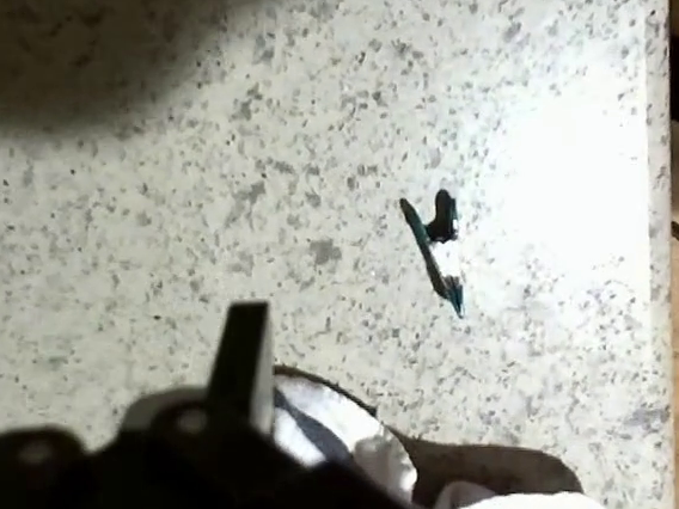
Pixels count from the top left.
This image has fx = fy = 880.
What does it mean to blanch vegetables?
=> boil briefly, then cool in ice water
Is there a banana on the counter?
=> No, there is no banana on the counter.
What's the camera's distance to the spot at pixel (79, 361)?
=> The z-distance from the camera to the spot at pixel (79, 361) is 42.9 cm.
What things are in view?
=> speckled countertop, small dark green clip-like object, black gripper, whitish item at the bottom edge
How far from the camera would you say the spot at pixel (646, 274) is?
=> The estimated depth of the spot at pixel (646, 274) from the camera is 42.7 cm.
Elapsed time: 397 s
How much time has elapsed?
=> 397 seconds have elapsed.
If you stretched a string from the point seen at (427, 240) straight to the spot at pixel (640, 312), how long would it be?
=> The estimated distance from the spot at pixel (640, 312) to the point seen at (427, 240) is 11.3 cm.
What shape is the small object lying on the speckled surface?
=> It is narrow and roughly V-shaped, coming to a point at one end.
